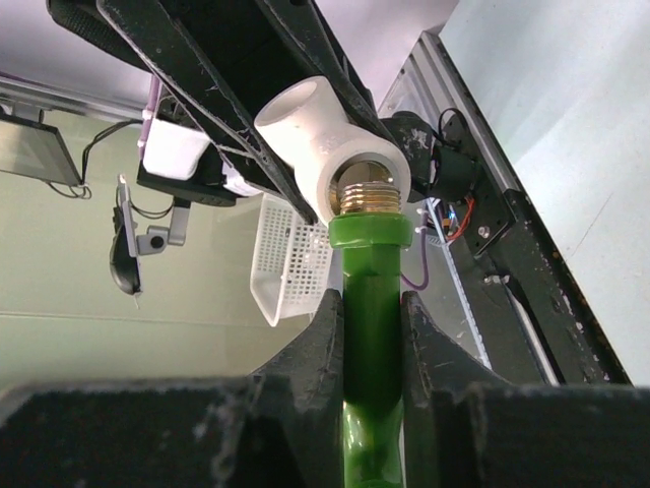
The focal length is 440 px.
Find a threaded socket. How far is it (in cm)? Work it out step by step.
Pixel: (373, 197)
Opposite edges: (341, 198), (399, 196)
Size in the image = sqrt((399 - 341)^2 + (198 - 196)^2) = 58 px
Physical size ≈ 1.9 cm
Depth = focal length * physical size / size in the image = 440 * 1.9 / 58 = 14.4 cm
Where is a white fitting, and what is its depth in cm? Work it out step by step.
Pixel: (304, 127)
Opposite edges: (295, 180), (365, 131)
Size in the image = sqrt((365 - 295)^2 + (180 - 131)^2) = 85 px
Physical size ≈ 3.2 cm
Depth = focal length * physical size / size in the image = 440 * 3.2 / 85 = 16.6 cm
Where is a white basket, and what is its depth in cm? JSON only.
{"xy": [293, 256], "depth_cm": 83.1}
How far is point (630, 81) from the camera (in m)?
0.385
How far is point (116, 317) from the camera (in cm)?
148.2
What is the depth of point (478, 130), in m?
0.554
